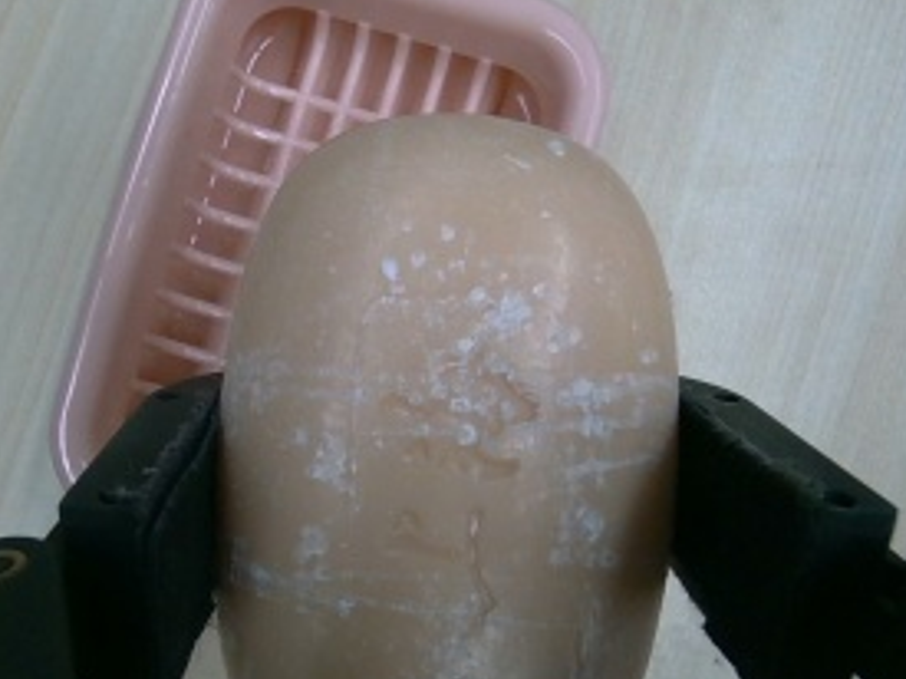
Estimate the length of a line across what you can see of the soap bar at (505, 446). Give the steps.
True size ≈ 5.2 cm
Opposite edges: (221, 442), (672, 449)
Size in pixels = √((672 − 221)² + (449 − 442)²) = 451 px
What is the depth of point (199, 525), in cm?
7.9
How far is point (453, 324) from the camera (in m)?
0.074
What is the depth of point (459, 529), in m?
0.073
